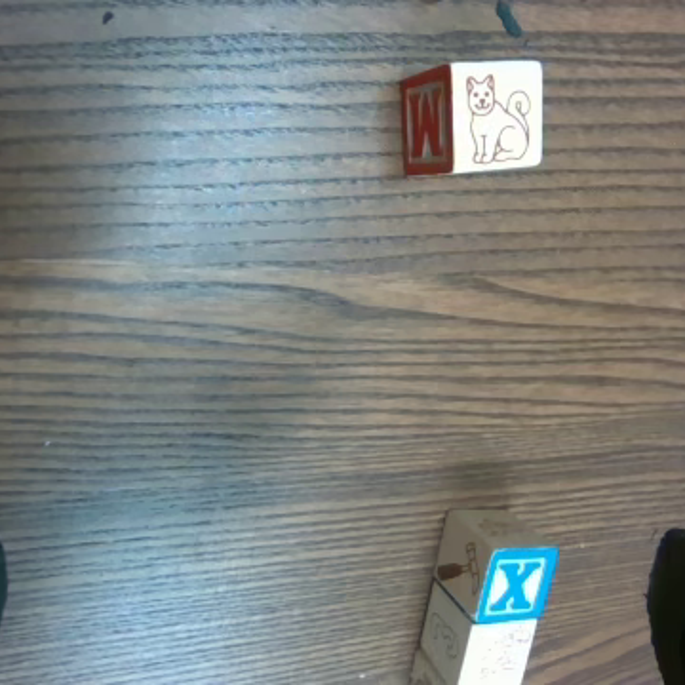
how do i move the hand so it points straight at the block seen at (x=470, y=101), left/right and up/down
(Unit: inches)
1.7 inches right, 2.3 inches up
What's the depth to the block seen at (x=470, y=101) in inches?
6.7 inches
